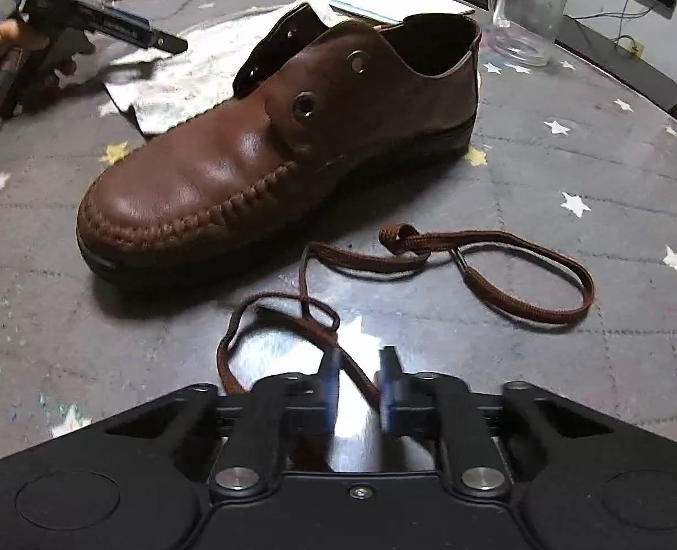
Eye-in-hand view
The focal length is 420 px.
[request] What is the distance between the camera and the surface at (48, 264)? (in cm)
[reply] 19.6 cm or so.
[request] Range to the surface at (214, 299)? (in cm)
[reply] Estimated at 19.0 cm.
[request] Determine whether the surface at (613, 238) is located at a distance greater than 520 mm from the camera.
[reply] no
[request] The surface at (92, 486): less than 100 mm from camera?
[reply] yes
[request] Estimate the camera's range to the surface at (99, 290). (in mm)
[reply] That's 188 mm.
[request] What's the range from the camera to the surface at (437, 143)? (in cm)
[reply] The camera is 23.8 cm from the surface at (437, 143).
